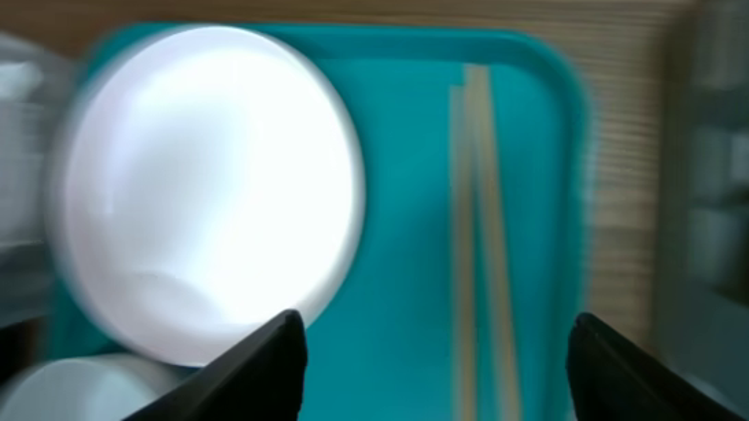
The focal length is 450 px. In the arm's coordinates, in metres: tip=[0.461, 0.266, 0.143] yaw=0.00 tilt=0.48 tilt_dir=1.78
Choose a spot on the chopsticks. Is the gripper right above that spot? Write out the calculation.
Chopsticks: pixel (491, 229)
Spot straight below the gripper: (465, 248)
Gap right in the picture ≈ 0.015 m
Gap up in the picture ≈ 0.011 m
Picture right, in the arm's axes = (cos(yaw), sin(yaw)) = (cos(0.00), sin(0.00)) = (1.000, 0.000)
Picture up, in the arm's axes = (-sin(yaw), cos(yaw)) = (0.000, 1.000)
Move = gap right * picture right + gap up * picture up = 0.015 * (1.000, 0.000) + 0.011 * (0.000, 1.000) = (0.015, 0.011) m
Goal = tip + move = (0.461, 0.266) + (0.015, 0.011) = (0.476, 0.277) m
Length of the move = sqrt(0.015^2 + 0.011^2) = 0.019 m
Lined up (within 0.02 m)? 0.019 < 0.02, so yes
